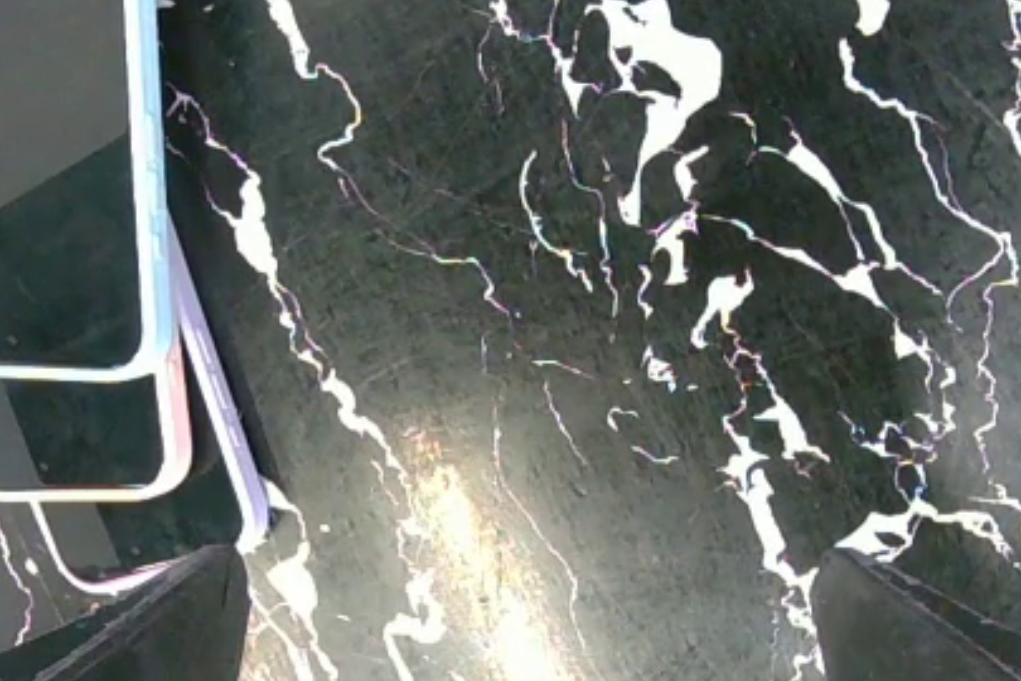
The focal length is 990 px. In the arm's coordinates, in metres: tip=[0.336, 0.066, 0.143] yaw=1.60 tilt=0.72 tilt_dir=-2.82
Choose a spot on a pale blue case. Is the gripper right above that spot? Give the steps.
Pale blue case: pixel (142, 132)
Where the gripper would land: (650, 428)
Error right in the picture ≈ -0.125 m
Error up in the picture ≈ 0.080 m
Picture right, in the arm's axes = (cos(yaw), sin(yaw)) = (cos(1.60), sin(1.60)) = (-0.029, 1.000)
Picture up, in the arm's axes = (-sin(yaw), cos(yaw)) = (-1.000, -0.029)
Move = error right × picture right + error up × picture up = -0.125 × (-0.029, 1.000) + 0.080 × (-1.000, -0.029) = (-0.076, -0.127) m
Goal = tip + move = (0.336, 0.066) + (-0.076, -0.127) = (0.260, -0.061) m
Length of the move = √((-0.076)² + (-0.127)²) = 0.148 m
Lined up (within 0.02 m)? 0.148 ≥ 0.02, so no
